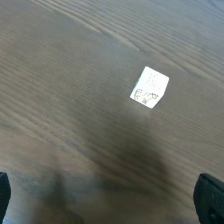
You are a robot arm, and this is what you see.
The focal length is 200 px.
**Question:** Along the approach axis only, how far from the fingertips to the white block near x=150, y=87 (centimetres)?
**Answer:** Estimated 14 centimetres.

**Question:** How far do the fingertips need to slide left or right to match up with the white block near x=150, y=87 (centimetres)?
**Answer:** 5 centimetres right, more or less.

